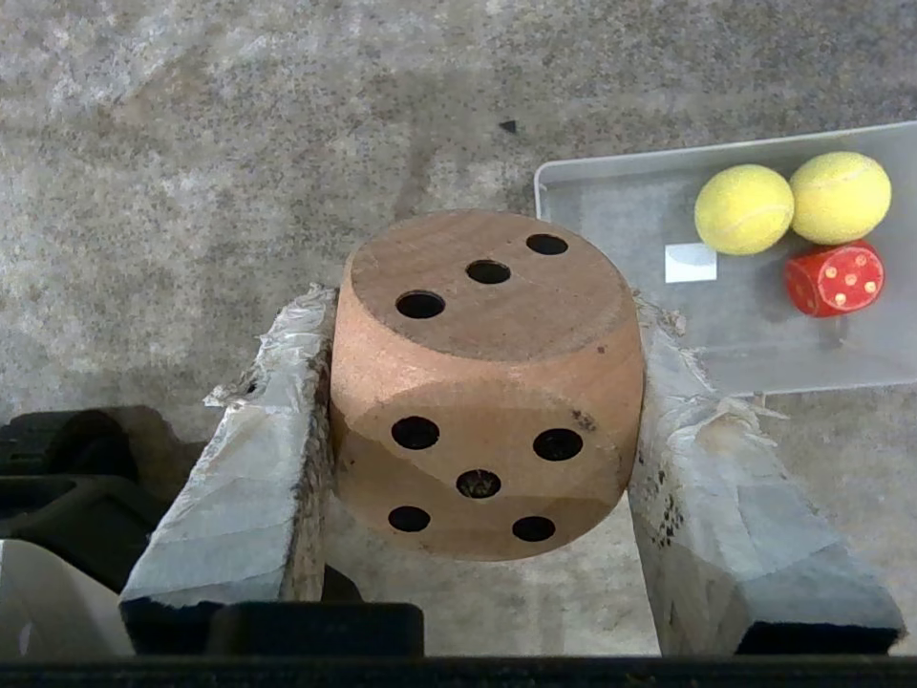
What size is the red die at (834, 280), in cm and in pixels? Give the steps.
Real span ≈ 5.0 cm
Edge pixels: (829, 248), (841, 315)
Apparent span = √((841 − 829)² + (315 − 248)²) = 68 px
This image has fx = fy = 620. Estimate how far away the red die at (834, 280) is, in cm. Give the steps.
Depth = focal length × real span / apparent span = 620 × 5.0 / 68 = 45.6 cm
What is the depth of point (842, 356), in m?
0.486
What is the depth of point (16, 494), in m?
0.371
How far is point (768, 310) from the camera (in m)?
0.497
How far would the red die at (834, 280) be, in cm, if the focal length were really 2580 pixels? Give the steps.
Depth = focal length × real span / apparent span = 2580 × 5.0 / 68 = 189.7 cm
